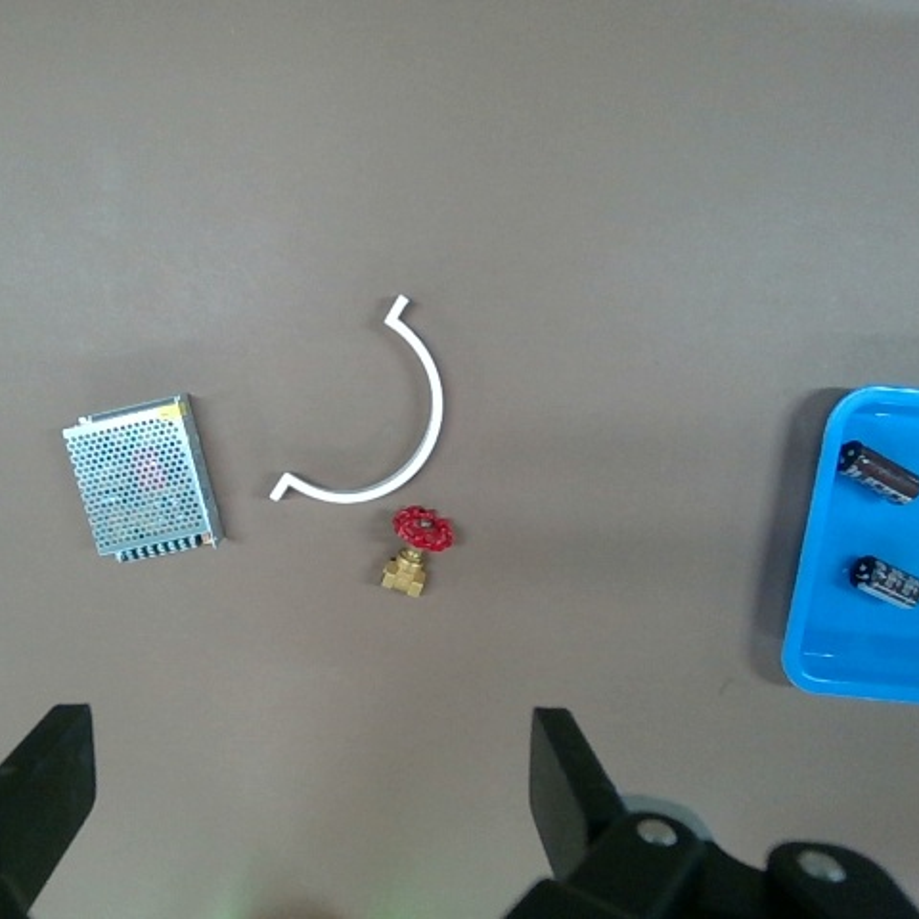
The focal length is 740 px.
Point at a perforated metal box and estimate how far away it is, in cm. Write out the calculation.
Position in the image: (136, 458)
Edge pixels: (124, 411), (160, 554)
Apparent span = sqrt((160 - 124)^2 + (554 - 411)^2) = 147 px
Real span: about 12.2 cm
Depth = focal length * real span / apparent span = 740 * 12.2 / 147 = 61.4 cm
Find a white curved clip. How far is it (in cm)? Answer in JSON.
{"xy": [397, 479], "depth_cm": 61.2}
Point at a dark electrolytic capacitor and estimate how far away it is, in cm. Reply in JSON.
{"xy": [860, 464], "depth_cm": 58.4}
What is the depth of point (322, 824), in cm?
69.2
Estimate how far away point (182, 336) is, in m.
0.620
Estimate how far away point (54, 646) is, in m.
0.669
